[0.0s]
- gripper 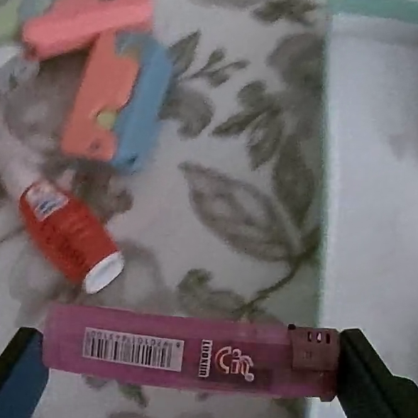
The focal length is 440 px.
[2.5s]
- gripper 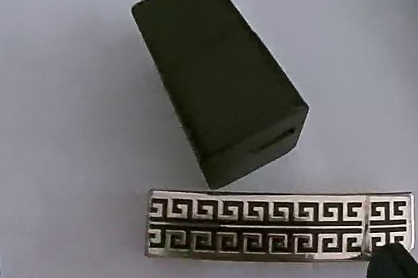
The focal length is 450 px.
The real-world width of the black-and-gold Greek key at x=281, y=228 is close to 20 millimetres.
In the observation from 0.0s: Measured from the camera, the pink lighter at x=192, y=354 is 105 millimetres away.
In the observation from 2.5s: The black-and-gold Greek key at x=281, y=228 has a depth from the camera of 124 millimetres.
